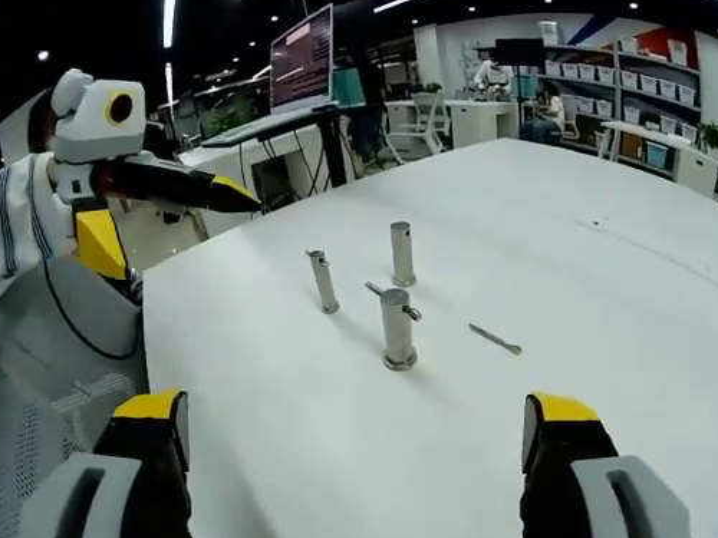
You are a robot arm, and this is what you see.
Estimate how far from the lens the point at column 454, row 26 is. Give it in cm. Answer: 431.5 cm.
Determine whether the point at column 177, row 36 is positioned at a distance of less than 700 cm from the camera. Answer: Yes.
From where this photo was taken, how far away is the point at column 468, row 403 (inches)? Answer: 7.4 in.
